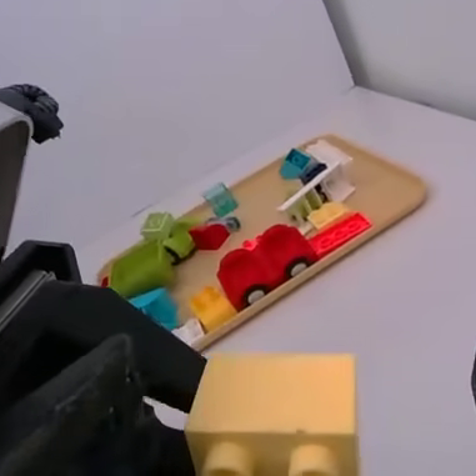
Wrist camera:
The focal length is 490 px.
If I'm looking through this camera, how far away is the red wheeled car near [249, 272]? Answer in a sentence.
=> The red wheeled car near [249, 272] sits about 0.485 m away.
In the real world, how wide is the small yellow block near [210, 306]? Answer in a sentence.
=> I'd estimate 0.033 m.
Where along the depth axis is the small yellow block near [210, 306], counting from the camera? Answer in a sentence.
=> That's 0.475 m.
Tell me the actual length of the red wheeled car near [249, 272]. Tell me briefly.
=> 0.093 m.
